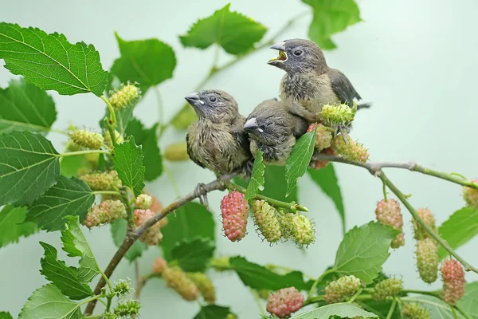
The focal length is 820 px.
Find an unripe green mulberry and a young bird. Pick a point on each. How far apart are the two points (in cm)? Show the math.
Unripe green mulberry: at (427, 260), depth ≈ 44.1 cm
Young bird: at (310, 80), depth ≈ 43.2 cm
Difference across the image ≈ 11.6 cm
Depth difference = 44.1 − 43.2 = 0.9 cm
Total distance = √(difference across the image² + depth difference²) = √(11.6² + 0.9²) = 11.6 cm
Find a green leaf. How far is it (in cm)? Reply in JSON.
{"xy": [225, 32], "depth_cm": 55.9}
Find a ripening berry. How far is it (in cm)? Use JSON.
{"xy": [234, 215], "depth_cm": 39.4}
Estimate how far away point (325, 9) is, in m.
0.592
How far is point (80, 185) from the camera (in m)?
0.439
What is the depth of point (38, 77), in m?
0.400
